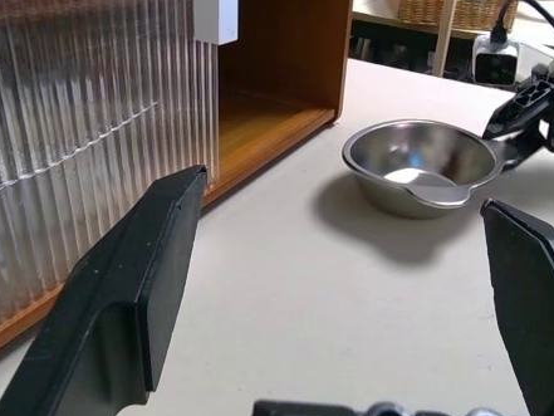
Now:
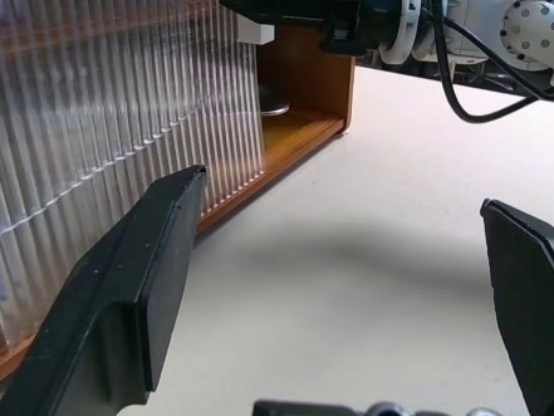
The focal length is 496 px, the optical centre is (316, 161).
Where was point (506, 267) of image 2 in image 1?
on the gripper
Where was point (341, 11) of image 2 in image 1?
moved
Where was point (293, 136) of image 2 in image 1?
[284, 124]
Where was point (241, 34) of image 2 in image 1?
moved
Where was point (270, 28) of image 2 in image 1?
moved
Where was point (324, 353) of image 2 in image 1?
[315, 342]
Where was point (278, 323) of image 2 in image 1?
[268, 312]
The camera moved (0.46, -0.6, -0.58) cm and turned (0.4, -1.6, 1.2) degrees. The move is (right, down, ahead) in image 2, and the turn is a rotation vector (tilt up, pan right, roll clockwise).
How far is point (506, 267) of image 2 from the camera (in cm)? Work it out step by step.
In image 1: it moves with the camera, so can't triangulate
Depth by eye ≈ 9.8 cm
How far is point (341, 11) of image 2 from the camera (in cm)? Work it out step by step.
In image 1: it moved, so can't triangulate
Depth by eye ≈ 31.0 cm
